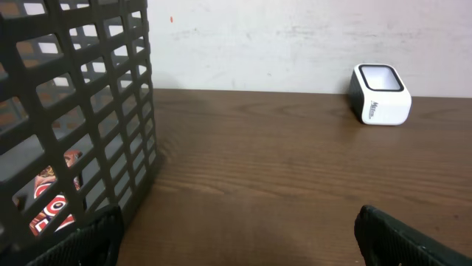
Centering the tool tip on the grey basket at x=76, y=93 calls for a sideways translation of eleven centimetres left.
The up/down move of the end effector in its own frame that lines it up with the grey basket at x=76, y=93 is three centimetres up.
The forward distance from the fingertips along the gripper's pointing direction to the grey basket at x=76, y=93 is eight centimetres.
